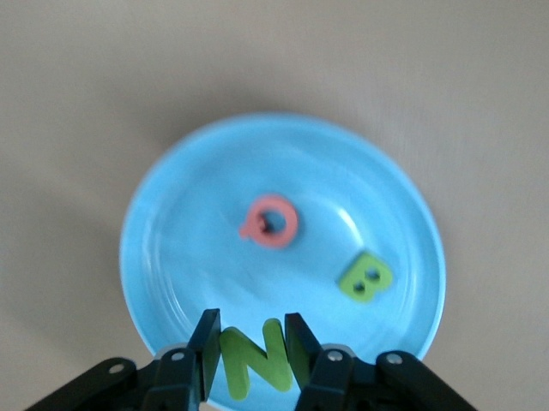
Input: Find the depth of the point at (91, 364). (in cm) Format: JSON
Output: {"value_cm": 26.1}
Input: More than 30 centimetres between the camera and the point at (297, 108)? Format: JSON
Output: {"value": false}
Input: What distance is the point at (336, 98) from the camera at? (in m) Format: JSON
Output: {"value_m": 0.199}
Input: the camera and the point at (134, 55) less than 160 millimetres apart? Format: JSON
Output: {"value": false}
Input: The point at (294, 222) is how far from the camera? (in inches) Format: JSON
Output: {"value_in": 8.2}
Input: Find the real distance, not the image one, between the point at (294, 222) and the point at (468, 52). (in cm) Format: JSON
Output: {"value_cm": 13.9}
